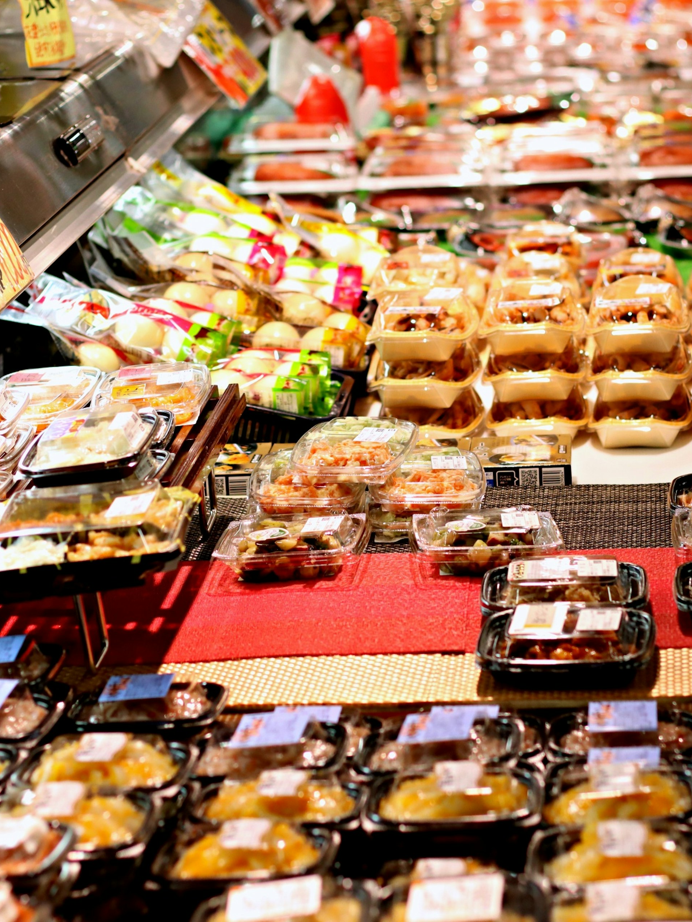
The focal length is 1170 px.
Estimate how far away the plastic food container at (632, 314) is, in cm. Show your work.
Opposite edges: (588, 320), (689, 320)
Physical size ~ 24.5 cm
Size in pixels = 689 - 588 = 101 px
Depth = focal length * physical size / size in pixels = 1170 * 24.5 / 101 = 283.8 cm
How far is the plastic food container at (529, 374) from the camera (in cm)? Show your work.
Opposite edges: (485, 379), (587, 362)
Physical size ~ 25.0 cm
Size in pixels = sqrt((587 - 485)**2 + (379 - 362)**2) = 103 px
Depth = focal length * physical size / size in pixels = 1170 * 25.0 / 103 = 284.0 cm
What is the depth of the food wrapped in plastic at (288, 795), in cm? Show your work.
Opposite edges: (206, 802), (355, 804)
Physical size ~ 20.0 cm
Size in pixels = sqrt((355 - 206)**2 + (804 - 802)**2) = 149 px
Depth = focal length * physical size / size in pixels = 1170 * 20.0 / 149 = 157.0 cm
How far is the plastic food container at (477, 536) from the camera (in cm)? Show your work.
Opposite edges: (415, 545), (561, 536)
Physical size ~ 27.4 cm
Size in pixels = sqrt((561 - 415)**2 + (545 - 536)**2) = 146 px
Depth = focal length * physical size / size in pixels = 1170 * 27.4 / 146 = 219.6 cm
